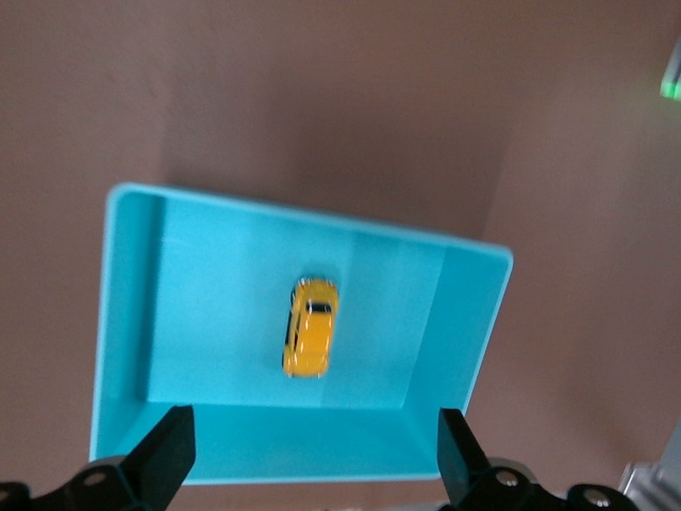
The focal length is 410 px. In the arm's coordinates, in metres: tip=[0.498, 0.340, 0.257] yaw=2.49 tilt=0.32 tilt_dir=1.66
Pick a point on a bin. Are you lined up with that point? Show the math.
Bin: pixel (125, 319)
Where the gripper would land: (276, 247)
Offset right in the image ≈ -0.124 m
Offset up in the image ≈ -0.030 m
Image right, in the arm's axes = (cos(yaw), sin(yaw)) = (cos(2.49), sin(2.49)) = (-0.795, 0.606)
Image up, in the arm's axes = (-sin(yaw), cos(yaw)) = (-0.606, -0.795)
Move = offset right × image right + offset up × image up = -0.124 × (-0.795, 0.606) + (-0.030) × (-0.606, -0.795) = (0.117, -0.051) m
Target = tip + move = (0.498, 0.340) + (0.117, -0.051) = (0.615, 0.289) m
Length of the move = √(0.117² + (-0.051)²) = 0.128 m
Lined up (within 0.02 m)? 0.128 ≥ 0.02, so no
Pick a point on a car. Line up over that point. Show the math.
Car: pixel (311, 327)
Where the gripper would land: (276, 247)
Offset right in the image ≈ 0.025 m
Offset up in the image ≈ -0.071 m
Image right, in the arm's axes = (cos(yaw), sin(yaw)) = (cos(2.49), sin(2.49)) = (-0.795, 0.606)
Image up, in the arm's axes = (-sin(yaw), cos(yaw)) = (-0.606, -0.795)
Move = offset right × image right + offset up × image up = 0.025 × (-0.795, 0.606) + (-0.071) × (-0.606, -0.795) = (0.023, 0.072) m
Target = tip + move = (0.498, 0.340) + (0.023, 0.072) = (0.521, 0.412) m
Length of the move = √(0.023² + 0.072²) = 0.076 m
Already lined up (within 0.02 m)? 0.076 ≥ 0.02, so no
